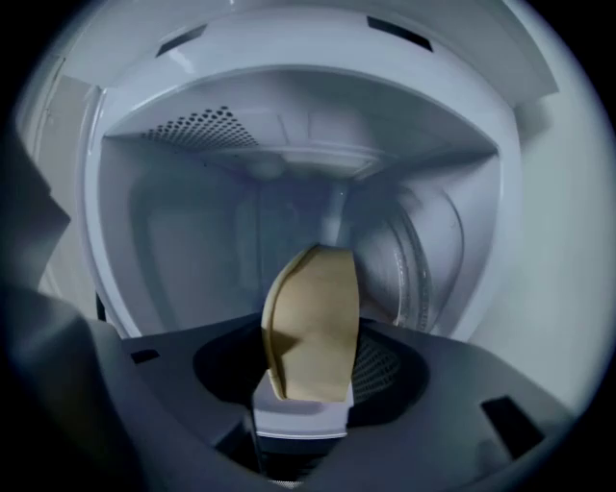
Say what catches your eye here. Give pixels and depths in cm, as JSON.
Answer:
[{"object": "container", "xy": [313, 323], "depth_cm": 7.4}]

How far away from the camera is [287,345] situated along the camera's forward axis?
7.3 cm

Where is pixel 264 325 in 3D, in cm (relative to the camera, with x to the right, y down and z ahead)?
(-2.5, 4.6, 7.4)

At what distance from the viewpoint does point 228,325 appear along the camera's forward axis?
6.6cm

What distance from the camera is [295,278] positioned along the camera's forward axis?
3.29 inches

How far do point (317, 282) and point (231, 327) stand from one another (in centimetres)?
5.3

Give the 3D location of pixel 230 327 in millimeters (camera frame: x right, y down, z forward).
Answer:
(-41, 43, 64)

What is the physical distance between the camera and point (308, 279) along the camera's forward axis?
0.08 meters

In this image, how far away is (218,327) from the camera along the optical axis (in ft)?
0.20

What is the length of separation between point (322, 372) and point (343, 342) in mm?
24

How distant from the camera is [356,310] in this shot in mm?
75

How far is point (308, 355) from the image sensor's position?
0.07 meters

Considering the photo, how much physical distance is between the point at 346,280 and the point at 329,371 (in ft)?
0.19

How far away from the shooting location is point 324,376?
0.07m
